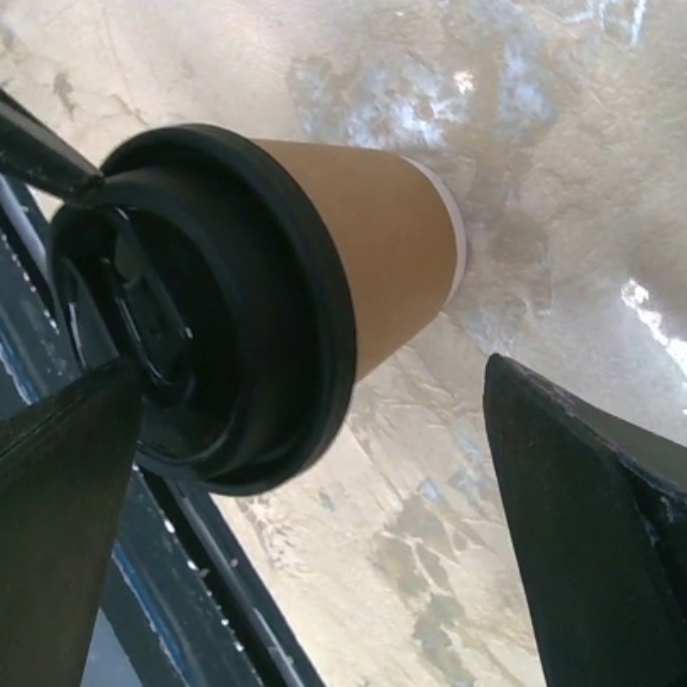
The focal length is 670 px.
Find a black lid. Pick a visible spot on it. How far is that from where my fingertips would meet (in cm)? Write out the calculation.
Where the fingertips would meet: pixel (310, 371), depth ~ 14.9 cm
Black lid: pixel (203, 271), depth ~ 13.0 cm
Forward = object depth - fingertip depth = 13.0 - 14.9 = -1.9 cm
Right of the fingertips ~ -2.1 cm
Down from the fingertips ~ -2.2 cm
Straight-line distance = sqrt(forward**2 + right**2 + down**2) = sqrt((-1.9)**2 + (-2.1)**2 + (-2.2)**2) = 3.6 cm
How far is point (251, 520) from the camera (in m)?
0.321
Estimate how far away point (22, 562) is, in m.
0.089
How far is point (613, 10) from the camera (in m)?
0.177
